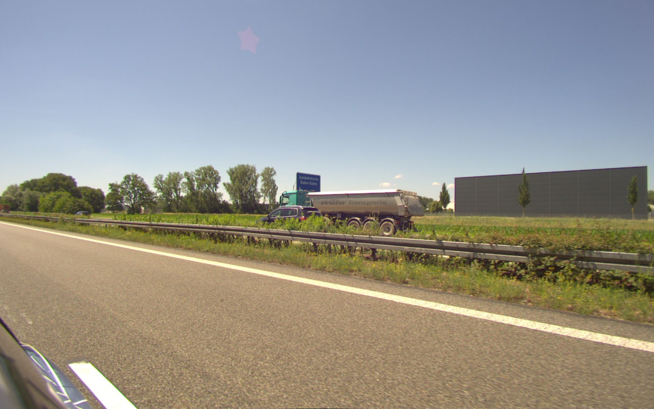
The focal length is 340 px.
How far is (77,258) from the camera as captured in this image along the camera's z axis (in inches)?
410

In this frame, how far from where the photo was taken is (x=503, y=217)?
197 feet

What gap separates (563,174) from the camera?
65838 mm

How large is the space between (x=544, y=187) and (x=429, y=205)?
2411 inches

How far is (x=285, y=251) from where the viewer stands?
1071cm

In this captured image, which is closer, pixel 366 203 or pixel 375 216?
pixel 375 216

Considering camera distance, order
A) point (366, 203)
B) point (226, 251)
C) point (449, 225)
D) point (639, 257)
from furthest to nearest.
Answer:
point (366, 203) → point (226, 251) → point (449, 225) → point (639, 257)

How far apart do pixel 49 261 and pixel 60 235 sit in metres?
12.4

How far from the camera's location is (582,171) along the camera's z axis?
210 ft

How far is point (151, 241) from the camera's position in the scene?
48.7 ft

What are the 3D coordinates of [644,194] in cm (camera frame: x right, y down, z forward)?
(5521, -154, 5815)

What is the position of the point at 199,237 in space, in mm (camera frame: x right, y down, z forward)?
(-5333, 1416, 14762)

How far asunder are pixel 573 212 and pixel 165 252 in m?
75.0

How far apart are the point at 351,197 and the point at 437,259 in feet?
51.7

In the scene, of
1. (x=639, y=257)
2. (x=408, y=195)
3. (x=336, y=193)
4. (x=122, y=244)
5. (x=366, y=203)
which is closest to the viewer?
(x=639, y=257)

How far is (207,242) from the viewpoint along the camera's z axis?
12.7 m

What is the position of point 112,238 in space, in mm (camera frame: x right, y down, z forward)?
(-10557, 1730, 17154)

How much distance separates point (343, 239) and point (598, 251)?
17.6ft

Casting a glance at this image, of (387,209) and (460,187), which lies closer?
(387,209)

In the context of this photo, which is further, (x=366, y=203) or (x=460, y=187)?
(x=460, y=187)

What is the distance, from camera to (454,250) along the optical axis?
725 cm

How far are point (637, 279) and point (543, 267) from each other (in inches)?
53.1

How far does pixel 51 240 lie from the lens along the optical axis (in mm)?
17006
